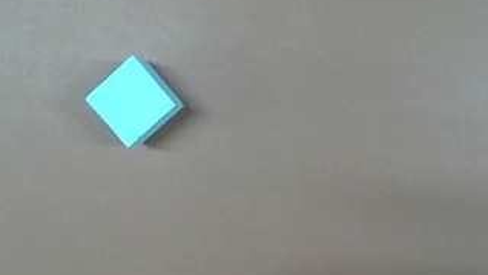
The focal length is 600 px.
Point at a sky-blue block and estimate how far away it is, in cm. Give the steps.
Location: (132, 99)
Edges: (110, 74), (158, 128)
Apparent size = √((158 - 110)² + (128 - 74)²) = 72 px
True size ≈ 6.4 cm
Distance = focal length × true size / apparent size = 600 × 6.4 / 72 = 53.3 cm
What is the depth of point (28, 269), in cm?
62.3
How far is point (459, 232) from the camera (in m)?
0.61
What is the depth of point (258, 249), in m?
0.62
